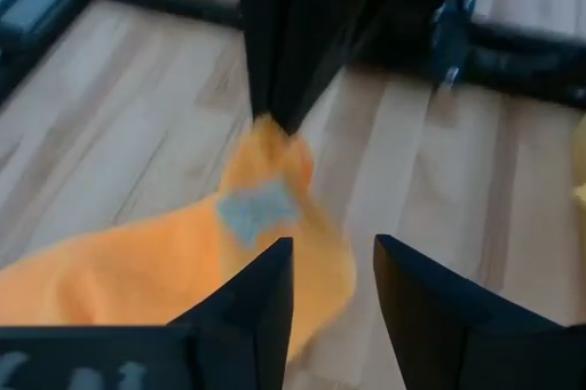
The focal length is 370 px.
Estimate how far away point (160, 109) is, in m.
0.36
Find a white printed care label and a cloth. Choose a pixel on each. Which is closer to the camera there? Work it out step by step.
White printed care label: at (254, 208), depth ≈ 12.3 cm
Cloth: at (125, 276), depth ≈ 28.9 cm
Compare the depths: 12.3 < 28.9
Closer: white printed care label
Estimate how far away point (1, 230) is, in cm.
30.8
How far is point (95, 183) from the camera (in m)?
0.33
